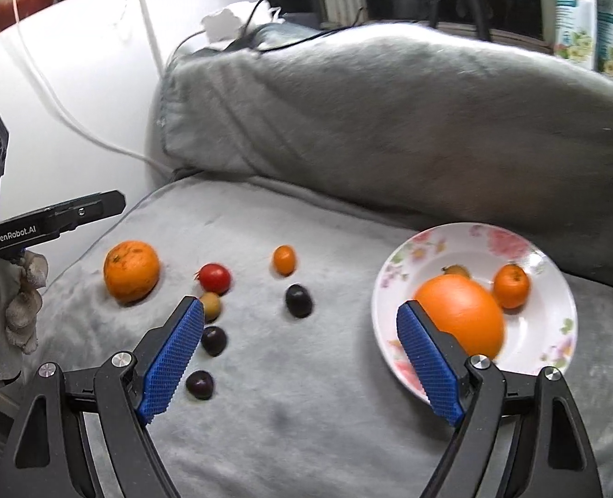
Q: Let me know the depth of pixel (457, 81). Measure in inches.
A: roughly 6.7 in
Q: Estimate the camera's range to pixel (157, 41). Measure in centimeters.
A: roughly 33.8 cm
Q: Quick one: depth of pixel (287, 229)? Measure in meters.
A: roughly 0.330 m
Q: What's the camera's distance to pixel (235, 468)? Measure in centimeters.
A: roughly 15.1 cm
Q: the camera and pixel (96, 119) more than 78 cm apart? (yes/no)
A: no
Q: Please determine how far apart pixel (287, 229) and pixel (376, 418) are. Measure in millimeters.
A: roughly 224 mm
